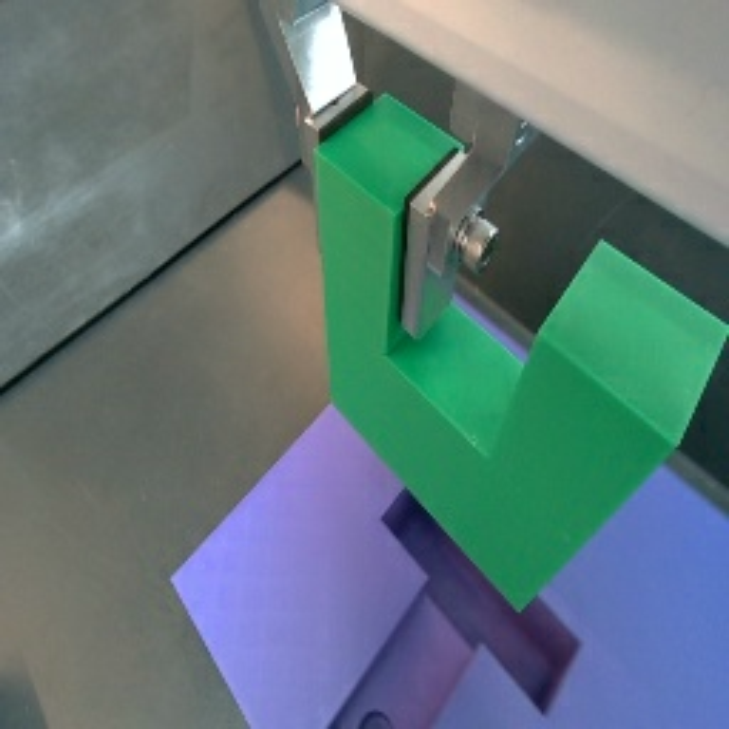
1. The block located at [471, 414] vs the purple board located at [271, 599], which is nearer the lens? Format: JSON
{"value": "block"}
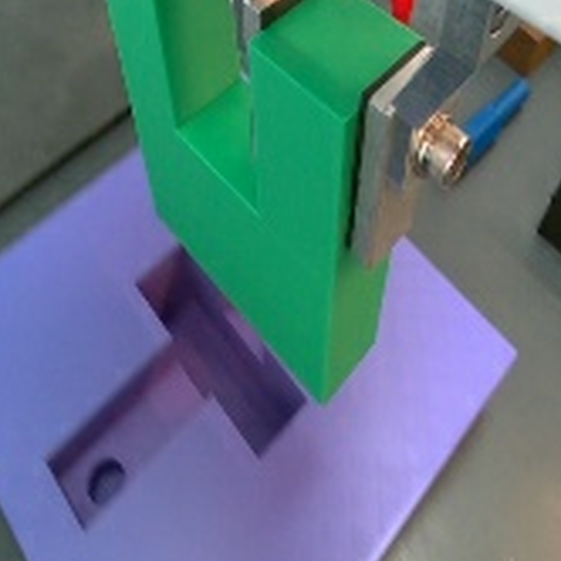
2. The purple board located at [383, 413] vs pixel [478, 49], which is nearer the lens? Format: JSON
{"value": "pixel [478, 49]"}
